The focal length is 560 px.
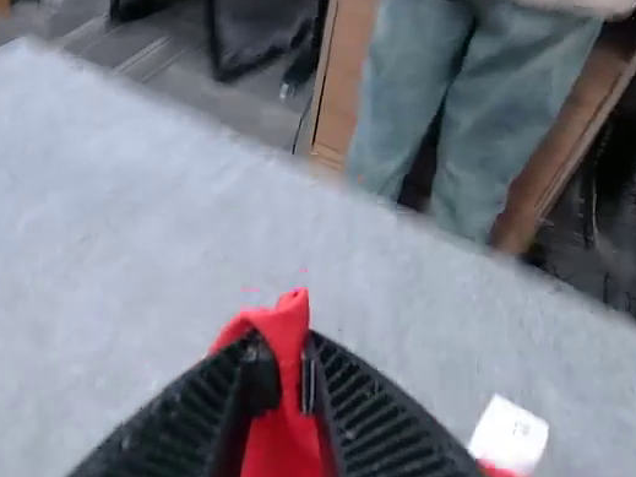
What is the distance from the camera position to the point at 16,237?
1.252 feet

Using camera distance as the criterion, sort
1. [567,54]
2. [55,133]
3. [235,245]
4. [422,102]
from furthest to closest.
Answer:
1. [422,102]
2. [567,54]
3. [55,133]
4. [235,245]

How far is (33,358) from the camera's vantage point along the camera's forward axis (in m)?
0.320

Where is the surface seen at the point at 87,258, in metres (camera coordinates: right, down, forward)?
(-0.157, 0.013, 0.378)

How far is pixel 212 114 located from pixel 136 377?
1.434 m

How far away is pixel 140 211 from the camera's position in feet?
1.369

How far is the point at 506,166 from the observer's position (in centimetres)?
98.6

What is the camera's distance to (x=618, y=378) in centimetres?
38.0

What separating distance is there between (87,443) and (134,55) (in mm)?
1749

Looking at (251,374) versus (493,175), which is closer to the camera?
(251,374)

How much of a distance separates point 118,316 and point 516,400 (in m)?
0.257

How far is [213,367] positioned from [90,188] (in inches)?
13.83

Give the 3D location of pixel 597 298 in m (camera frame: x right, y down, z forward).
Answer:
(0.688, 0.148, 1.394)

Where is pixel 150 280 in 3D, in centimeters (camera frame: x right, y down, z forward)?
(-11.3, 2.8, 37.4)

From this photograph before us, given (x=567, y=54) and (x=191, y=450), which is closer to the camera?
(x=191, y=450)

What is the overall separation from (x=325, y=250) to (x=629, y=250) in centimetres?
139.4

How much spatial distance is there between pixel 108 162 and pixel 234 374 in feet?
1.234

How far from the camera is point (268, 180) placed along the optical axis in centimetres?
46.4

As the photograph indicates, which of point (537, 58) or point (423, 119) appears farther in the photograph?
point (423, 119)

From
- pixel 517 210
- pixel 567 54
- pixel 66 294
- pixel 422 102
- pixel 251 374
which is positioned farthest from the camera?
pixel 517 210

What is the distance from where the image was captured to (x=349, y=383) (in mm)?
110

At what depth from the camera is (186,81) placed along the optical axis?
5.769 ft

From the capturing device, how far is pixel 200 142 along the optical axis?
485 millimetres
